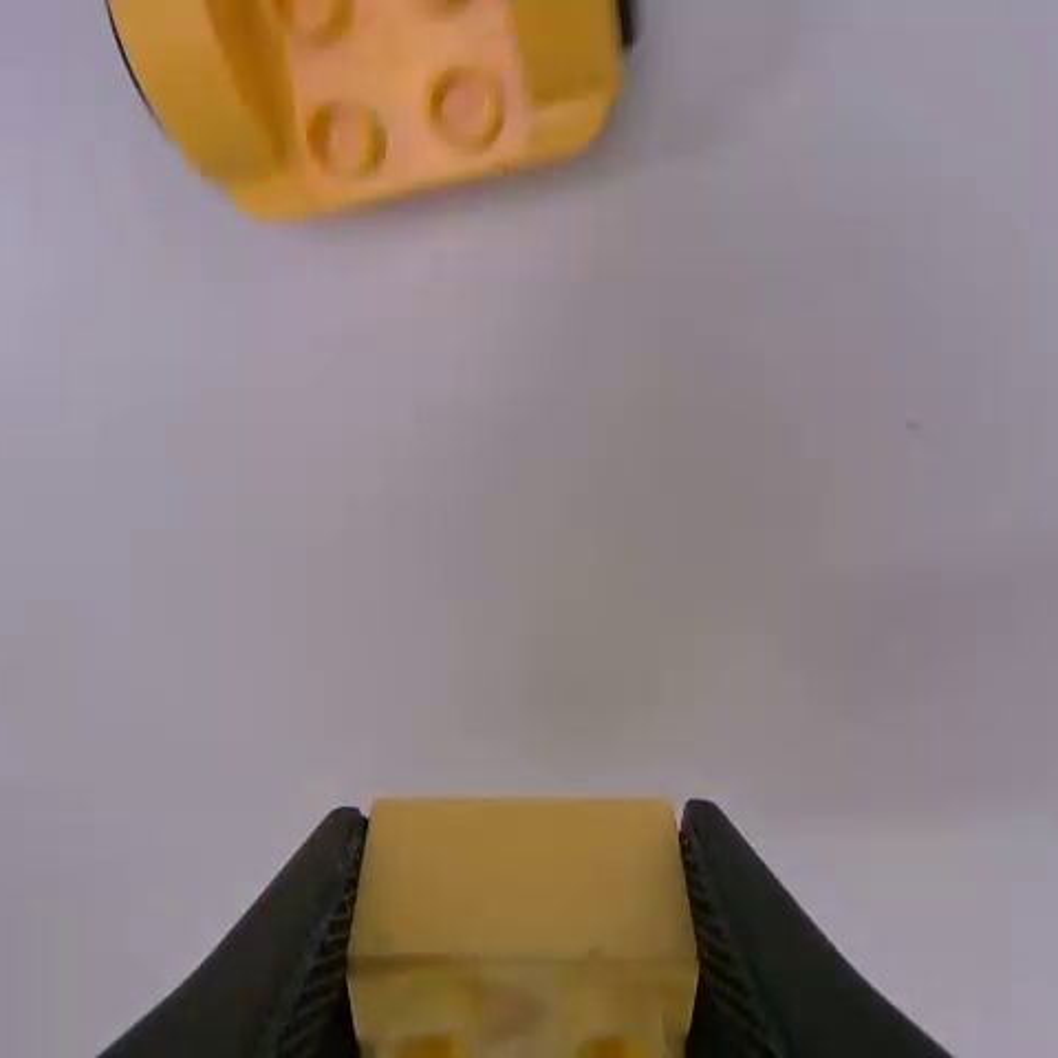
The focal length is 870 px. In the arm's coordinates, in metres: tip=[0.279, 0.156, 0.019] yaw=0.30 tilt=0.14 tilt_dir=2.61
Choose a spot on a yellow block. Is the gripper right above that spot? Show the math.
Yellow block: at (519, 893)
Spot straight below the gripper: (526, 856)
Gap right in the image ≈ 0.000 m
Gap up in the image ≈ 0.006 m (measured in the arm's xy plane; from this camera angle, the point appears below the landing spot)
Image right, in the arm's axes = (cos(yaw), sin(yaw)) = (cos(0.30), sin(0.30)) = (0.955, 0.296)
Image up, in the arm's axes = (-sin(yaw), cos(yaw)) = (-0.296, 0.955)
Move = gap right · image right + gap up · image up = 0.000 · (0.955, 0.296) + 0.006 · (-0.296, 0.955) = (-0.002, 0.006) m
New position = tip + move = (0.279, 0.156) + (-0.002, 0.006) = (0.277, 0.162) m
Length of the move = √((-0.002)² + 0.006²) = 0.006 m
Lined up (within 0.02 m)? 0.006 < 0.02, so yes
